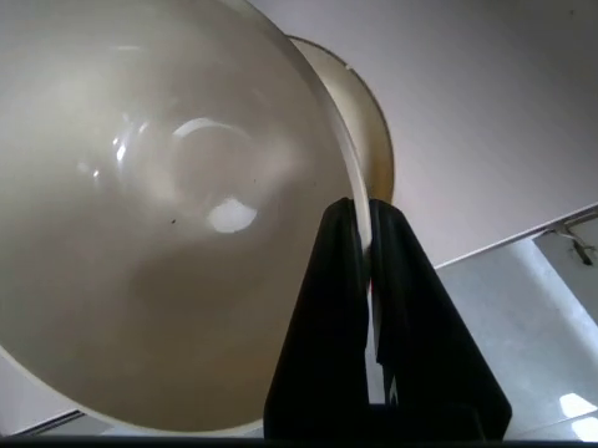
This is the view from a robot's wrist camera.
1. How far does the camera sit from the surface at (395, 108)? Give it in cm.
21.2 cm.
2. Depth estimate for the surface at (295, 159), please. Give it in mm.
163 mm.
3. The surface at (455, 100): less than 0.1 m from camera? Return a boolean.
False
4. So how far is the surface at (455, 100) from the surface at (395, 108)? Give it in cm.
3.1 cm.
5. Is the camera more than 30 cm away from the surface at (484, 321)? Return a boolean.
True
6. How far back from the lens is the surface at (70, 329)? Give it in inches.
6.5 in.
